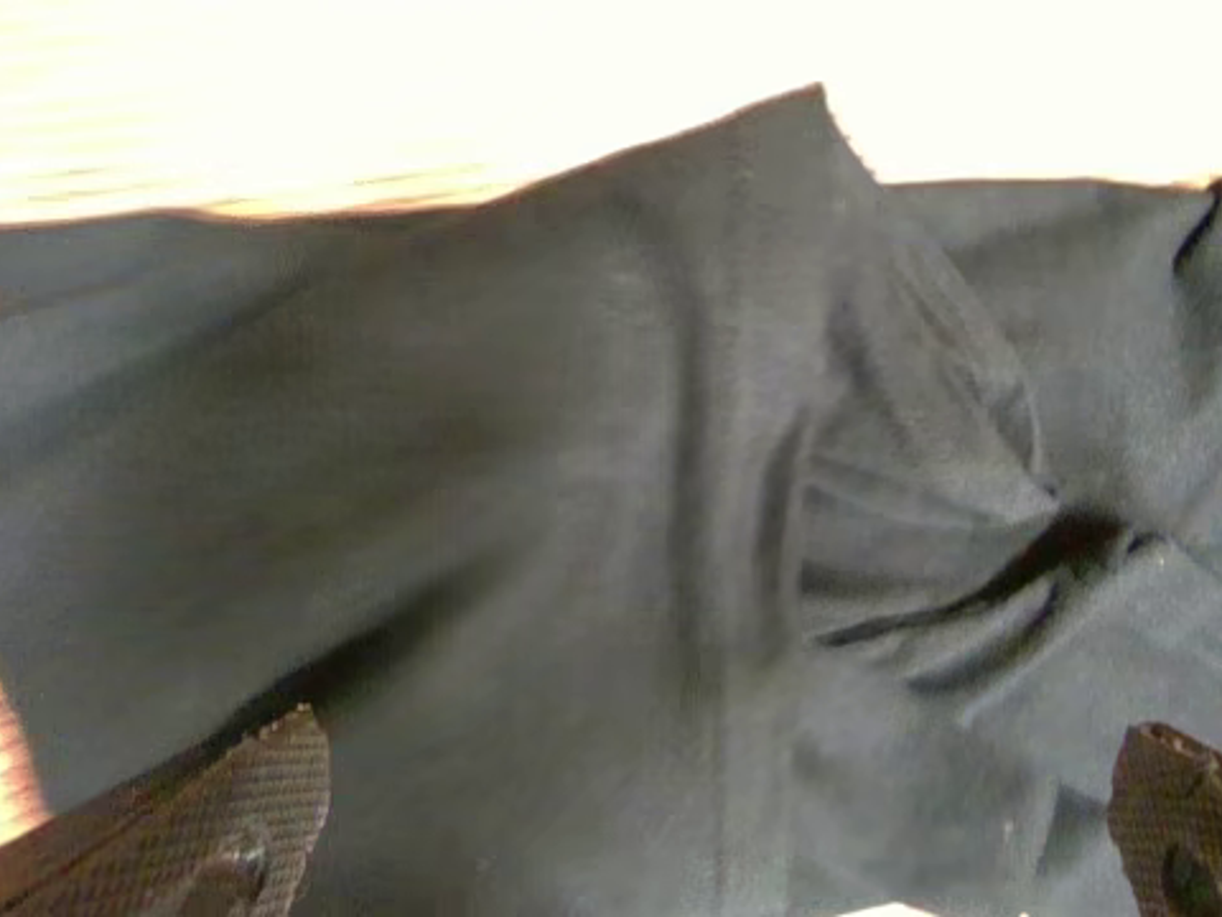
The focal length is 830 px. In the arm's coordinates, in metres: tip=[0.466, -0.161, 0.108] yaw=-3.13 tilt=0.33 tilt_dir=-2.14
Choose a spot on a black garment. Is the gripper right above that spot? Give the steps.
Black garment: pixel (739, 485)
Where the gripper would land: (638, 514)
Gap right in the image ≈ 0.025 m
Gap up in the image ≈ 0.007 m
Image right, in the arm's axes = (cos(yaw), sin(yaw)) = (cos(-3.13), sin(-3.13)) = (-1.000, -0.012)
Image up, in the arm's axes = (-sin(yaw), cos(yaw)) = (0.012, -1.000)
Move = gap right × image right + gap up × image up = 0.025 × (-1.000, -0.012) + 0.007 × (0.012, -1.000) = (-0.025, -0.007) m
Target = tip + move = (0.466, -0.161) + (-0.025, -0.007) = (0.441, -0.168) m
Distance to move = √((-0.025)² + (-0.007)²) = 0.026 m
Lined up (within 0.02 m)? 0.026 ≥ 0.02, so no
